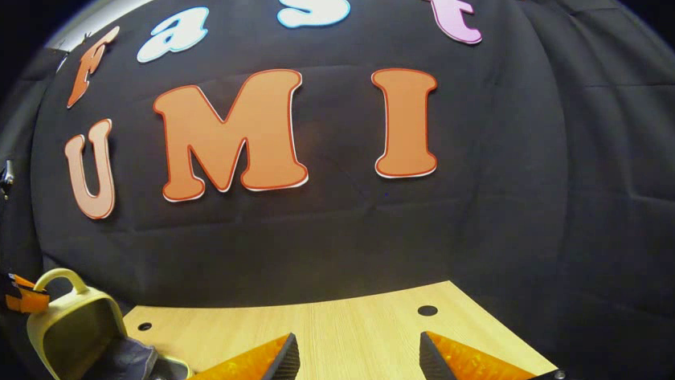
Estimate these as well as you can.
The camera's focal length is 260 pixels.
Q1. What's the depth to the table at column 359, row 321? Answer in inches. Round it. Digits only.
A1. 21

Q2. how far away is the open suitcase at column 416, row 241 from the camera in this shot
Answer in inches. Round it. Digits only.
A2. not in this picture

